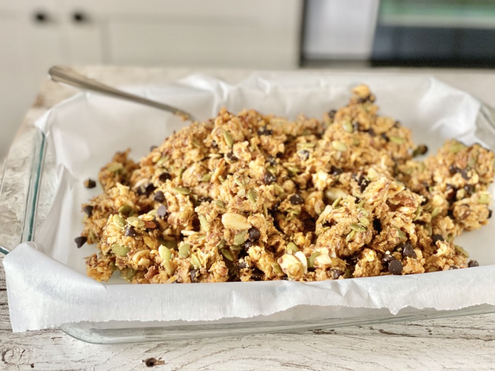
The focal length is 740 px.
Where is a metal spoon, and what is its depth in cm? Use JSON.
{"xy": [108, 90], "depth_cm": 51.2}
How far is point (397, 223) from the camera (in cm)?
42.9
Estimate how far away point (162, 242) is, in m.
0.44
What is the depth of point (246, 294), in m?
0.38
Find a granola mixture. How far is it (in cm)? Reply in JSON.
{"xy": [286, 201], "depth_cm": 44.7}
